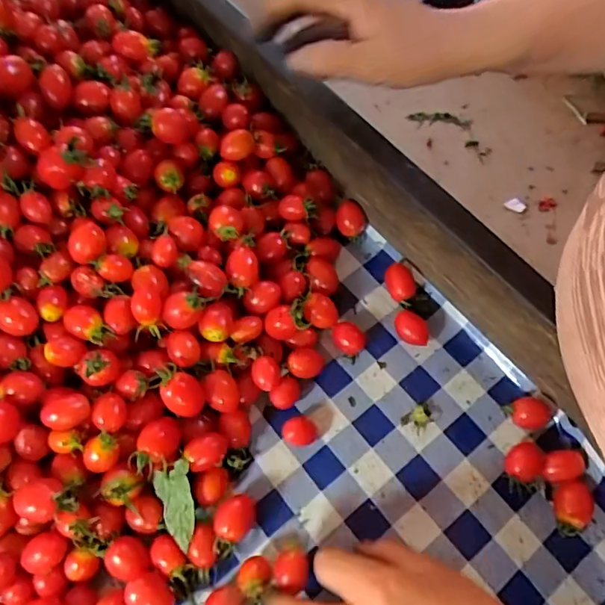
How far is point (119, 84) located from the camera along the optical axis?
417mm

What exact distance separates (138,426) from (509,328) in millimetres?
277

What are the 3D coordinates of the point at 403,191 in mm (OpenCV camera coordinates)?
(74, -81, 377)

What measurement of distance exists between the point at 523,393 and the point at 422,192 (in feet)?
0.571

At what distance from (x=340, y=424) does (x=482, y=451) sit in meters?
0.107

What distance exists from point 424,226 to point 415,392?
0.128 meters

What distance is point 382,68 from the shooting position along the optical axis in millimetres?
340

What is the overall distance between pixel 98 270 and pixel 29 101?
0.497 ft

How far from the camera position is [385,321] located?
0.429m

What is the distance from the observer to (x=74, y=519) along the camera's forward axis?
13.48 inches

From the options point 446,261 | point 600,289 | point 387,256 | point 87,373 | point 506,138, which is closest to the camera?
point 600,289

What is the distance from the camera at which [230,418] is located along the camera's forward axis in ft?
1.264

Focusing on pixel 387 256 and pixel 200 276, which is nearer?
pixel 200 276

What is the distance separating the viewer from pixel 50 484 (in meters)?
0.341

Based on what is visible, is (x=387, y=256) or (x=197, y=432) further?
(x=387, y=256)

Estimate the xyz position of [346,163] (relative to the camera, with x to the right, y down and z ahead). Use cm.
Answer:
(3.6, -11.6, 43.2)

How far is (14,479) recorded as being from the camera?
0.354 meters

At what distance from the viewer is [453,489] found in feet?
1.220

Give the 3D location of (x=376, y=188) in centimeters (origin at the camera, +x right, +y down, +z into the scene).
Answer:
(5.9, -9.0, 41.0)

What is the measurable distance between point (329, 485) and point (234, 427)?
0.081 meters

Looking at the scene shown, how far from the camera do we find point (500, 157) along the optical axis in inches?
64.70

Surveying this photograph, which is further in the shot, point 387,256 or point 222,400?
point 387,256

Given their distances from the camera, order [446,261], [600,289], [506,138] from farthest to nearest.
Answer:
[506,138] → [446,261] → [600,289]
